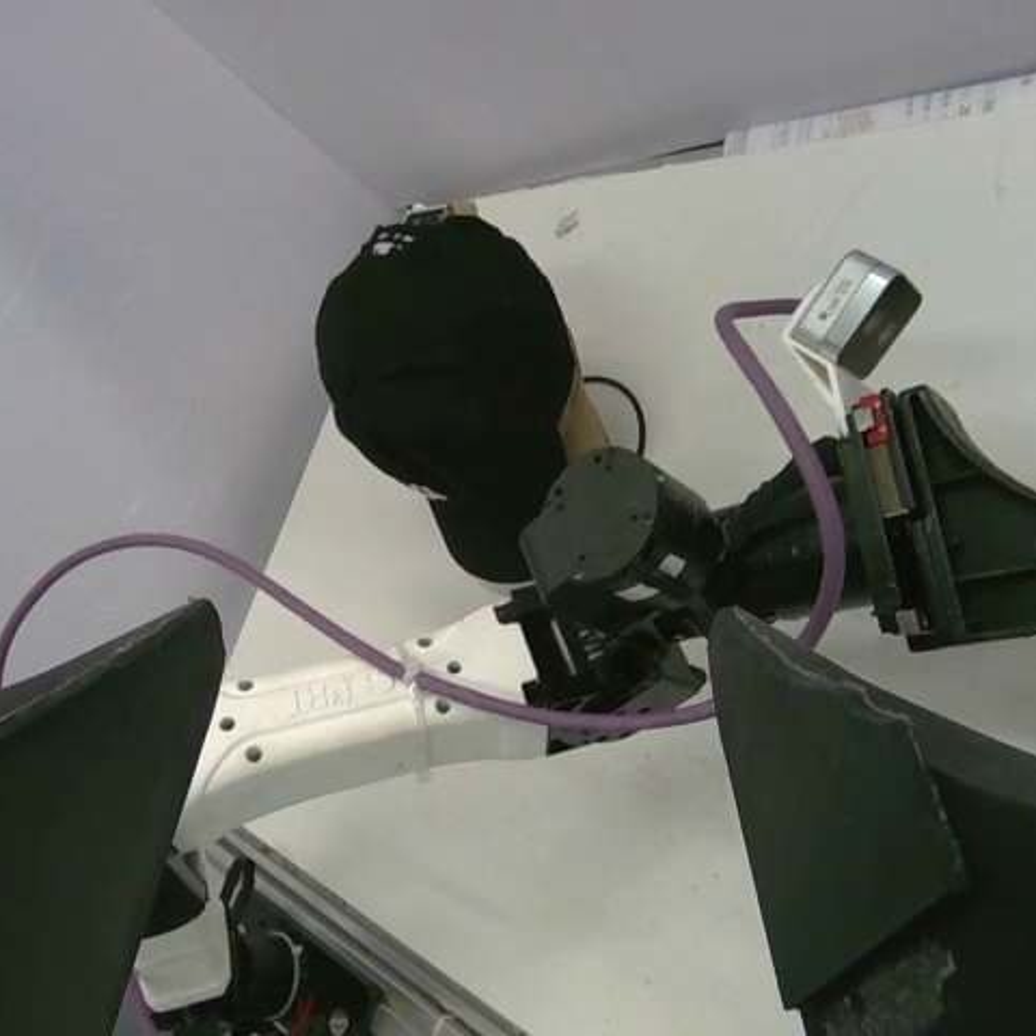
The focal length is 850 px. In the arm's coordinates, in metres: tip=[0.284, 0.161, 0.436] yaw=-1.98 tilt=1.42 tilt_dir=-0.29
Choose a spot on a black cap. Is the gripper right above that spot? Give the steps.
Black cap: at (443, 339)
Spot straight below the gripper: (977, 860)
Offset right in the image ≈ -0.192 m
Offset up in the image ≈ 0.298 m
Image right, in the arm's axes = (cos(yaw), sin(yaw)) = (cos(-1.98), sin(-1.98)) = (-0.398, -0.917)
Image up, in the arm's axes = (-sin(yaw), cos(yaw)) = (0.917, -0.398)
Move = offset right * image right + offset up * image up = -0.192 * (-0.398, -0.917) + 0.298 * (0.917, -0.398) = (0.350, 0.057) m
Goal = tip + move = (0.284, 0.161) + (0.350, 0.057) = (0.634, 0.218) m
Length of the move = sqrt(0.350^2 + 0.057^2) = 0.355 m
Lined up (within 0.02 m)? 0.355 >= 0.02, so no
